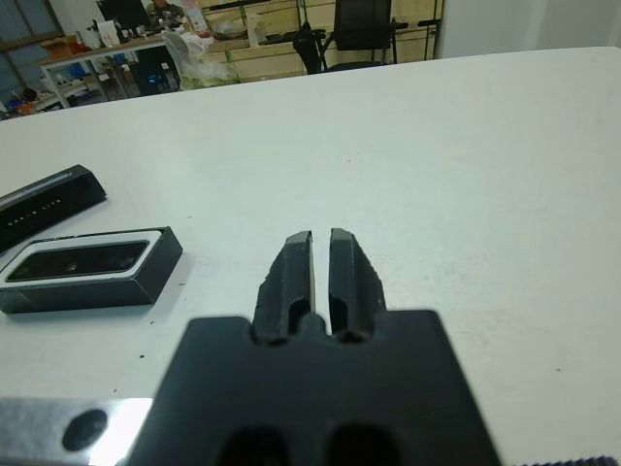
1. Where along the depth axis is the spot at x=283, y=17, counting from the camera? Roughly is fine. Spell it out.
Eight feet.
2. Where along the depth axis is the spot at x=193, y=47, counting from the camera? Roughly is fine. Spell it out.
Eight feet.
3. Where along the depth axis is the spot at x=386, y=24, counting from the camera? Roughly is fine. Spell it out.
Seven feet.
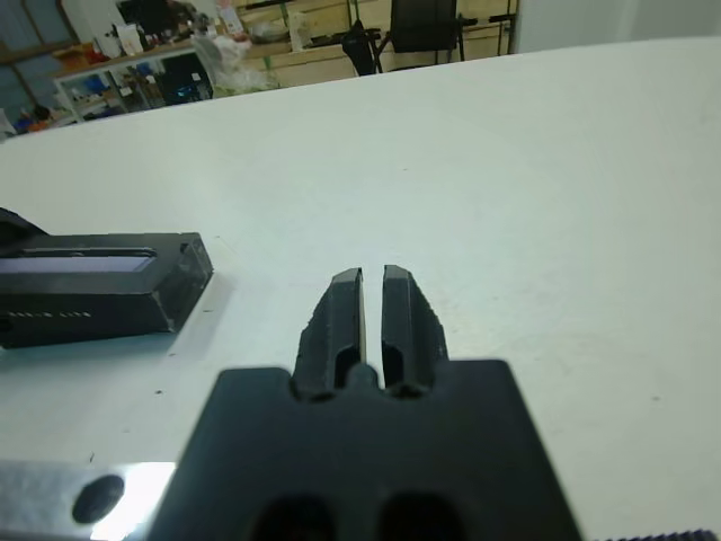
4. Where along the depth axis is the spot at x=429, y=50, counting from the camera? Roughly is fine. Spell it out.
Seven feet.
5. Where along the depth axis is the spot at x=362, y=174, counting from the camera? Roughly is fine. Spell it out.
One foot.
